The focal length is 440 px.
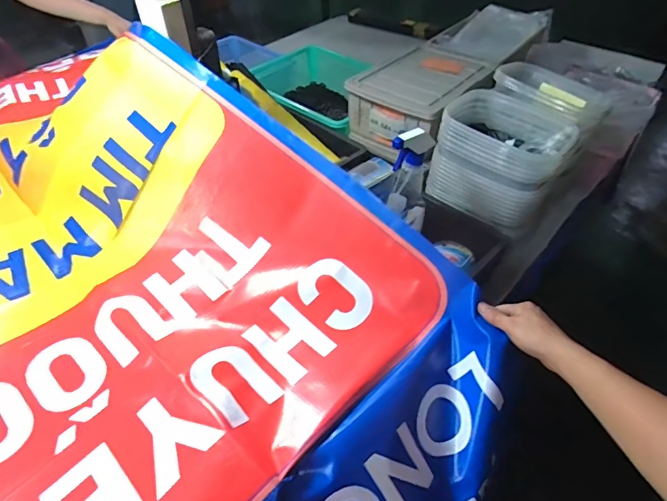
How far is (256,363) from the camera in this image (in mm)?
589

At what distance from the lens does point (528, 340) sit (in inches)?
20.04

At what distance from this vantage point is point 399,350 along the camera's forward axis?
0.608 meters

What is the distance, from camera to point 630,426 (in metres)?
0.406

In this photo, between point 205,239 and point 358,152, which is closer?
point 205,239

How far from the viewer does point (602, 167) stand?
991 mm

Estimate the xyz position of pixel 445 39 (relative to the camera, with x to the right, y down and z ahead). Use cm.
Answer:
(28.4, -53.4, 110.7)

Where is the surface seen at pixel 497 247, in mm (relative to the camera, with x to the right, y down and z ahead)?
(293, -5, 779)

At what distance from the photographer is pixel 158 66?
697 mm

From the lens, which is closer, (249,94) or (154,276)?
(154,276)

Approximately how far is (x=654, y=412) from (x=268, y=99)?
3.054 feet

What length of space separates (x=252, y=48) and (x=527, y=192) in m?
1.133

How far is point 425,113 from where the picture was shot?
33.27 inches

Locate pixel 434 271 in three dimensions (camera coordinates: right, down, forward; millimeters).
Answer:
(142, 29, 614)

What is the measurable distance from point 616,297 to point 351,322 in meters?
1.542

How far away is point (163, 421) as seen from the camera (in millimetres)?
522

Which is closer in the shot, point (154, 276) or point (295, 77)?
point (154, 276)

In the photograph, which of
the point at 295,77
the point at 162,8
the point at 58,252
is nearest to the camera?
the point at 162,8

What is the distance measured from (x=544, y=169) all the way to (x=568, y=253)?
3.936 feet

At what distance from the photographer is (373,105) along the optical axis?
0.925 m

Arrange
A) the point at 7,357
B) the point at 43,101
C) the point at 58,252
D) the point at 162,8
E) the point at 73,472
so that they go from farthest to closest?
the point at 43,101
the point at 58,252
the point at 162,8
the point at 7,357
the point at 73,472

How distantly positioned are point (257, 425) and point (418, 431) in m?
0.213

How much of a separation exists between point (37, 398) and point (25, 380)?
0.034 metres
